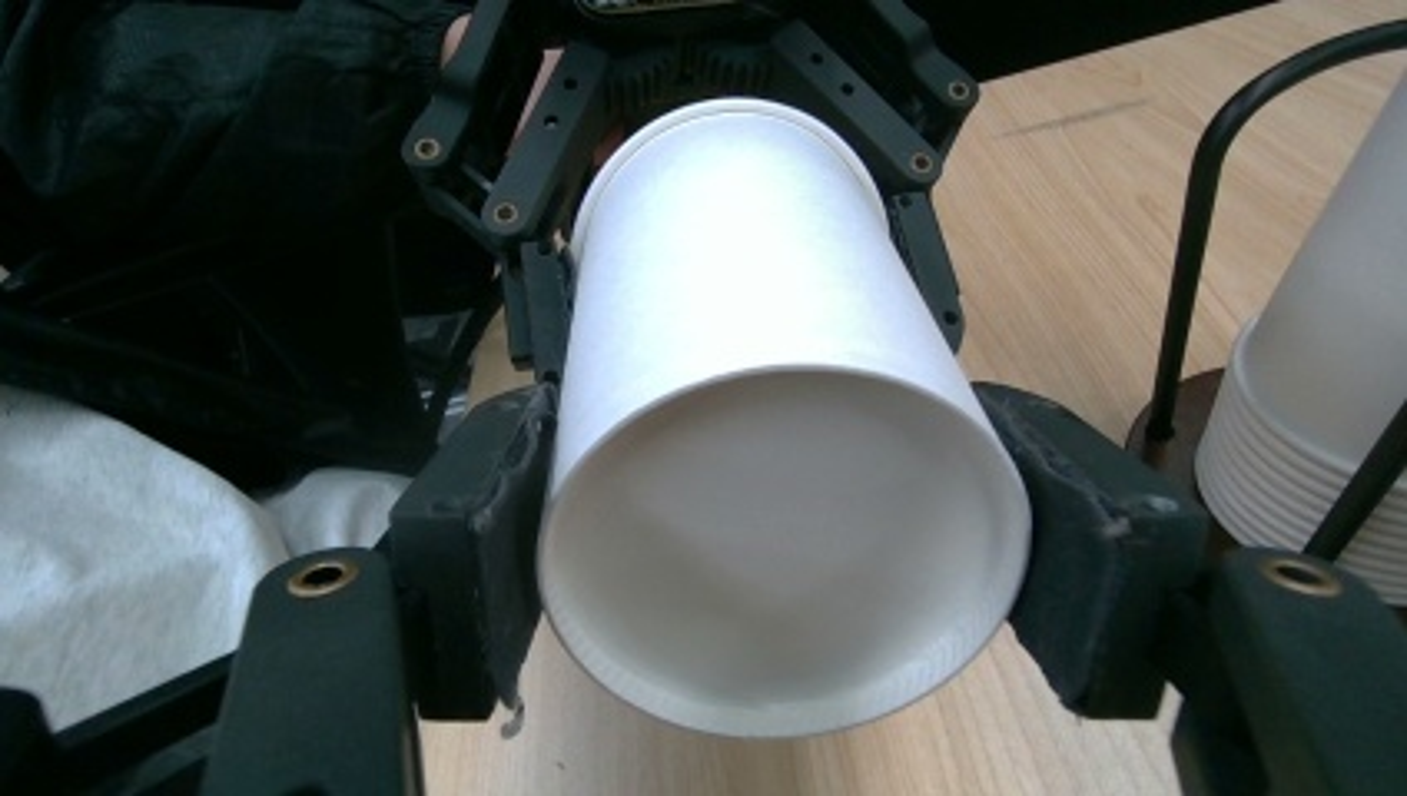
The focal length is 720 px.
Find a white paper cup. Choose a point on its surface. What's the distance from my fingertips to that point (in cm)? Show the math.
Where the fingertips would meet: pixel (758, 439), depth ≈ 11.2 cm
White paper cup: pixel (784, 542), depth ≈ 7.8 cm
Forward = object depth - fingertip depth = 7.8 - 11.2 = -3.4 cm
Right of the fingertips ≈ 0.0 cm
Down from the fingertips ≈ 0.9 cm
Distance = √(forward² + right² + down²) = √((-3.4)² + 0.0² + 0.9²) = 3.5 cm
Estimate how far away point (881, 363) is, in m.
0.07
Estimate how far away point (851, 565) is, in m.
0.08
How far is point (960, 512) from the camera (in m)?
0.08
